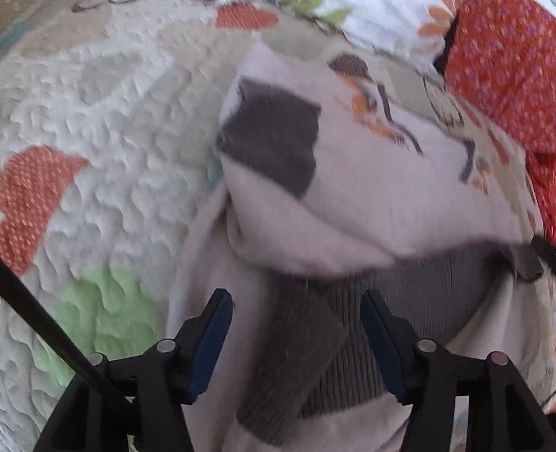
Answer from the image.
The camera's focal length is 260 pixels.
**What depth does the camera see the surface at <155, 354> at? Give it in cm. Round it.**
7

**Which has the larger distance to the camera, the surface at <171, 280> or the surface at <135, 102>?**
surface at <135, 102>

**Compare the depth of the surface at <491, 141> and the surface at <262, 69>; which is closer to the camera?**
surface at <262, 69>

